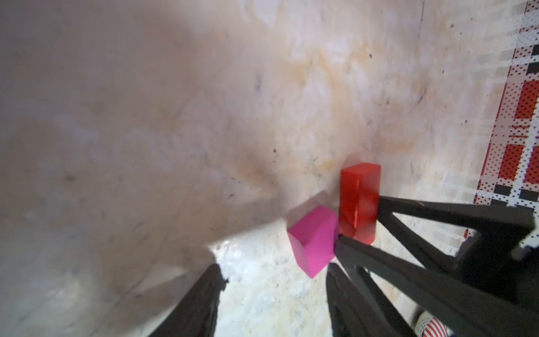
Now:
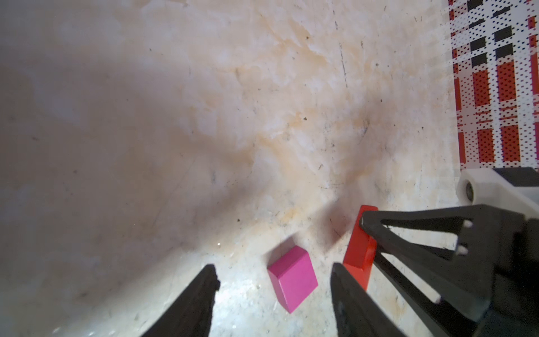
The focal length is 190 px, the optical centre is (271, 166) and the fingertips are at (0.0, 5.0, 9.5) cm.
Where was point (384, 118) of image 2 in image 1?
[439, 94]
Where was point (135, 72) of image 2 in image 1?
out of view
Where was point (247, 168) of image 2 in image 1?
[297, 89]
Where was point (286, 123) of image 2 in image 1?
[350, 50]
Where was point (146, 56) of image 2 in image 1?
out of view
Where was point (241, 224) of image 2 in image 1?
[277, 157]
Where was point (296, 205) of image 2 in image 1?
[335, 156]
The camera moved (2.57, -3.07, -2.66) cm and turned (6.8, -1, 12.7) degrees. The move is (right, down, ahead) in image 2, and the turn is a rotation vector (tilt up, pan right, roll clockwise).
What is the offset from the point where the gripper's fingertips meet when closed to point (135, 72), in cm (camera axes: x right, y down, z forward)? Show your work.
Same point in image 1: out of view, so can't triangulate
Depth by eye ≈ 10.0 cm
Right of the camera ≈ -7.2 cm
Down from the camera ≈ -4.7 cm
Offset = (right, down, depth) - fingertips = (-7.2, -4.7, 10.0) - (0.0, 5.0, 9.5) = (-7.2, -9.7, 0.5) cm
Would the fingertips close on that exact spot? no
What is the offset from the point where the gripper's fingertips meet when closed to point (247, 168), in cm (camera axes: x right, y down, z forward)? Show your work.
Same point in image 1: (297, 89)
Lens distortion: small
Corrected for the turn = (297, 89) rotated by (-6.8, 1, -12.7) degrees = (285, 110)
Shift in y = 110 - 168 = -58 px
Pixels from centre = 110 - 166 = -56 px
Depth = (focal length · move down - pixels from centre · move ahead) / shift = (190 · (-3.07) - (-56) · (-2.66)) / (-58) = (-583.3 - 148.96) / (-58) = -732.26 / (-58) = 12.6 cm
Right of the camera = (x - centre x) · depth / focal length = (247 - 271) · 12.6 / 190 = -1.6 cm
Down from the camera = (y - centre y) · depth / focal length = (168 - 166) · 12.6 / 190 = 0.1 cm
Offset = (right, down, depth) - fingertips = (-1.6, 0.1, 12.6) - (0.0, 5.0, 9.5) = (-1.6, -4.9, 3.1) cm
Would the fingertips close on that exact spot? no
